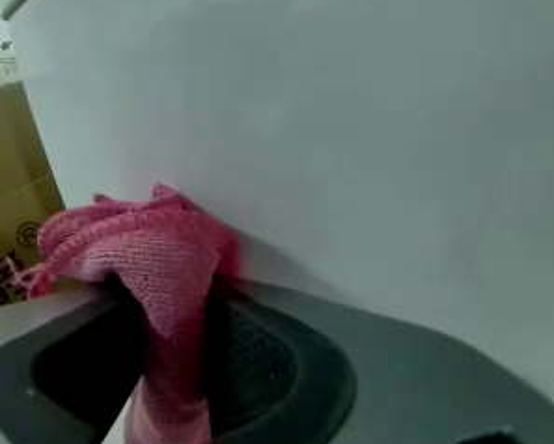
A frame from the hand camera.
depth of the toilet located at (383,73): 6.2 cm.
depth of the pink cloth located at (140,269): 8.1 cm.
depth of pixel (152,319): 8.5 cm.
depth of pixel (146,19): 7.1 cm.
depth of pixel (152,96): 9.0 cm.
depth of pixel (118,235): 8.2 cm.
